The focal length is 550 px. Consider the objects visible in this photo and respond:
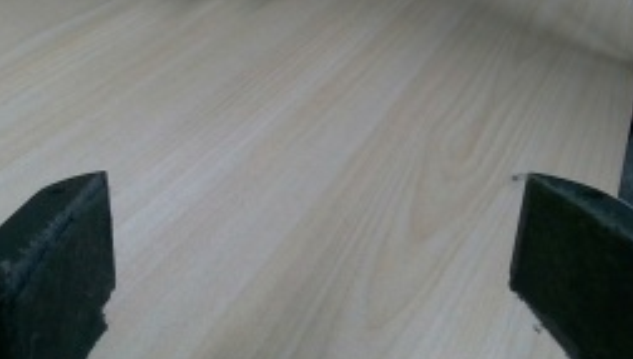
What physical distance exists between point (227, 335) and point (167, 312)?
1.8 centimetres

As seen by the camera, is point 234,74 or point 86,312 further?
point 234,74

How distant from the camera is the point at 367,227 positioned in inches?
7.78

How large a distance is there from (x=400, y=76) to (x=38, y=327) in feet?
0.717

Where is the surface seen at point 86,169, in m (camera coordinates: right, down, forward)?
(-0.075, -0.003, 0.171)

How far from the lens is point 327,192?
0.662 feet

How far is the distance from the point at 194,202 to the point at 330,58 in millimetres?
108

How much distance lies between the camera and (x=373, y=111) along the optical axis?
239 millimetres

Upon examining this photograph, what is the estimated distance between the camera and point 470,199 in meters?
0.225

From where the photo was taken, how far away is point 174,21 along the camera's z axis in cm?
23.3

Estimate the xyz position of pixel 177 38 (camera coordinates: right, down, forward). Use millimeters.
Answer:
(-59, -60, 226)

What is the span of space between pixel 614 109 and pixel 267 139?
0.207 m

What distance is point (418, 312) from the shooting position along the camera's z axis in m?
0.182

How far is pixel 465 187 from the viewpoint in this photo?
229 millimetres

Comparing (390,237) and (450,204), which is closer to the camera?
(390,237)

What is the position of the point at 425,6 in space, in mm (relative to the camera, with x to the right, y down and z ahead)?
(61, -98, 313)

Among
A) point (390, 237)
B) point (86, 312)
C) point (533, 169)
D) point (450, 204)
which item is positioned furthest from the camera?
point (533, 169)

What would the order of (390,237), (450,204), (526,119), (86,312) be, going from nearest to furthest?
(86,312) < (390,237) < (450,204) < (526,119)

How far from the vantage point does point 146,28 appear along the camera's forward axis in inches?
8.80

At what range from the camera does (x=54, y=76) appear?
0.625 feet

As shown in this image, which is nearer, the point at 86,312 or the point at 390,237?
the point at 86,312

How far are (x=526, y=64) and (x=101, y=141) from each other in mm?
233

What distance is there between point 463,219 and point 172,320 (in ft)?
0.391
